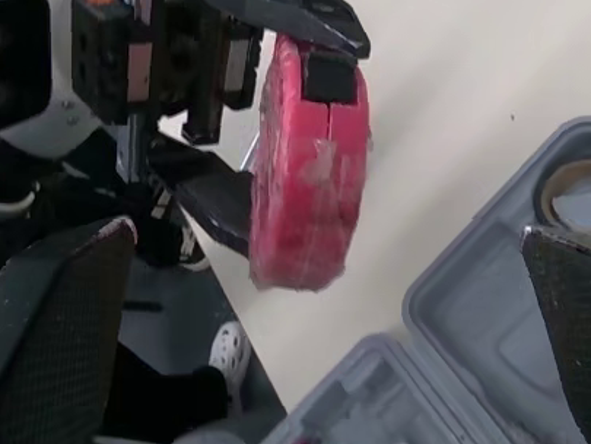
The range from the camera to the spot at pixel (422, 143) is 32 cm.
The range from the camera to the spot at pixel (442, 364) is 23 cm.
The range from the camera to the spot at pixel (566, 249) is 9 cm.
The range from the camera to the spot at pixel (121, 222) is 10 cm.
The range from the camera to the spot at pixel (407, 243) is 30 cm.
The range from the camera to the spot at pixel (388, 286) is 29 cm.
